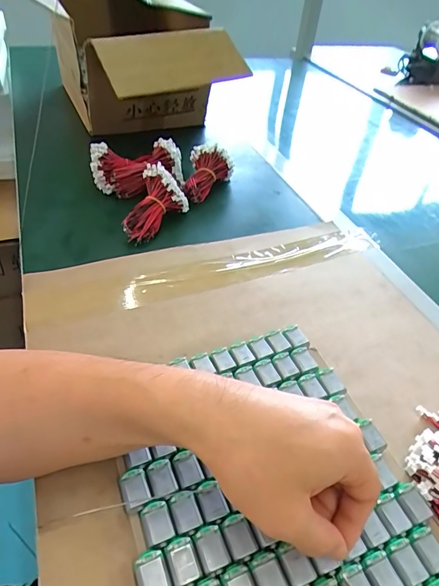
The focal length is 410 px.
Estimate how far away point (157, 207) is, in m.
0.51
